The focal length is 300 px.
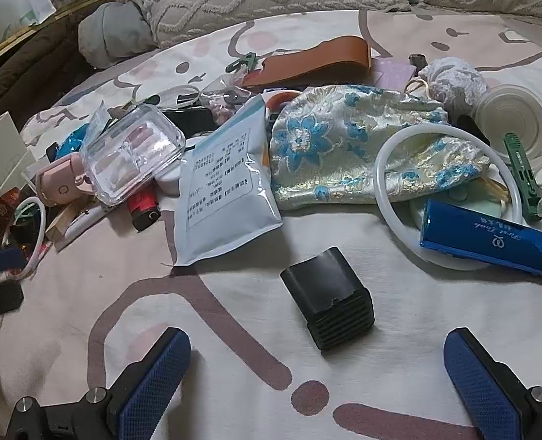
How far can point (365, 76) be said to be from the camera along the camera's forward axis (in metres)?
0.18

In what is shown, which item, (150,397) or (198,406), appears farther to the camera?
(198,406)

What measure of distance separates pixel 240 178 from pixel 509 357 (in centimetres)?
13.9

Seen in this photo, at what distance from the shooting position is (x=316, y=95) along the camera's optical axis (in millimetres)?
153

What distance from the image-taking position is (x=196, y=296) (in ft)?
0.44

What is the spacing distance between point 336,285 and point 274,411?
5.1 cm

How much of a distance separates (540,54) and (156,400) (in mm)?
429

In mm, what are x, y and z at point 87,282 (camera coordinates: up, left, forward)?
(-37, 122, 167)

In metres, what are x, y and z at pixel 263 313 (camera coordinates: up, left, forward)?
(-0.038, 0.004, 0.119)

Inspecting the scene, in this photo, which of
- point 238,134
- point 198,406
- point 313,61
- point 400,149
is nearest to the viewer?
point 198,406

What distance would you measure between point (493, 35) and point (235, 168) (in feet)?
1.33

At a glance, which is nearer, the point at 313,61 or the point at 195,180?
the point at 195,180

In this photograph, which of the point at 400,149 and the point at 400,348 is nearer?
the point at 400,348

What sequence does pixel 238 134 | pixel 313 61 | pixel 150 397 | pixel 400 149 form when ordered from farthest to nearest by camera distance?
1. pixel 313 61
2. pixel 238 134
3. pixel 400 149
4. pixel 150 397

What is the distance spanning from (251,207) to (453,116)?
0.423ft

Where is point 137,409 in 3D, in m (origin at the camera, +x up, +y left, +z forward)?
(-0.052, 0.041, 0.068)

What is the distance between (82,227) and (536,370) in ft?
0.96

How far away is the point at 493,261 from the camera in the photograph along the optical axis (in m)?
0.10

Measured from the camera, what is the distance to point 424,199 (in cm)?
12.6

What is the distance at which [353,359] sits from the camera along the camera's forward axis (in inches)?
3.86

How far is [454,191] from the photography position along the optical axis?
4.86 inches

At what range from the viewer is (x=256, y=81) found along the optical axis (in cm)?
22.7

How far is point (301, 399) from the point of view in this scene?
92 mm
